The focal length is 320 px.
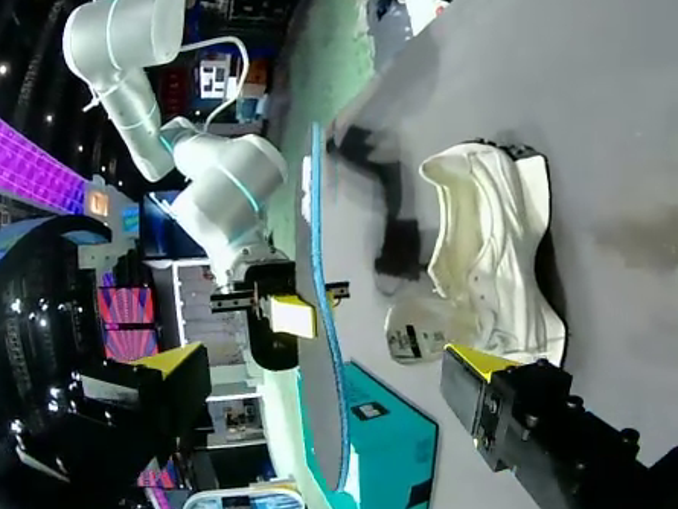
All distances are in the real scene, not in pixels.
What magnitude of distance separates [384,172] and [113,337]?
771.8 centimetres

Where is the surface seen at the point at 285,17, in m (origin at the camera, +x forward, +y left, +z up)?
(4.115, 0.867, 3.785)

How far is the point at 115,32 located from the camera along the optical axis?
27.2 cm

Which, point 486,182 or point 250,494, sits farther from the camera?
point 250,494

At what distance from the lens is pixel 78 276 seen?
5.439 m

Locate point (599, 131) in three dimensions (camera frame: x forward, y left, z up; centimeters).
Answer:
(19.9, -23.0, 10.3)

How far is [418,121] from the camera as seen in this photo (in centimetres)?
45.8

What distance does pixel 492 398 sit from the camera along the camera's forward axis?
6.6 centimetres

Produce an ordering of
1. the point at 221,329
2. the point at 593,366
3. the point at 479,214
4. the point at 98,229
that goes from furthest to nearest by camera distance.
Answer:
the point at 221,329 → the point at 98,229 → the point at 479,214 → the point at 593,366

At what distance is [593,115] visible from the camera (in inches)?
7.89

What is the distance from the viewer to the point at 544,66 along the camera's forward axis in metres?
0.236

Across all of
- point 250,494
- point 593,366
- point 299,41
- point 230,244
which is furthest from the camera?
point 250,494

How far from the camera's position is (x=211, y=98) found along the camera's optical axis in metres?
5.528

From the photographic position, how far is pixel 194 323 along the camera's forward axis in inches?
259.32

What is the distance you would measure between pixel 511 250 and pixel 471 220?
7.7 cm

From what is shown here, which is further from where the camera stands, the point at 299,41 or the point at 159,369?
the point at 299,41

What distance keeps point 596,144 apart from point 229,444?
865.8 centimetres

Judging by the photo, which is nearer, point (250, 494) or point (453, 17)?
point (453, 17)

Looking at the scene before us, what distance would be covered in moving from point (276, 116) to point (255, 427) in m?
7.053

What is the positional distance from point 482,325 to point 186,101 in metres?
7.008

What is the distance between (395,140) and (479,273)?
357 millimetres

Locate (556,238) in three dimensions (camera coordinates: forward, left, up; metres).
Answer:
(0.262, -0.211, 0.012)

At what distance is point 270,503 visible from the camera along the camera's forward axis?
484.2 cm
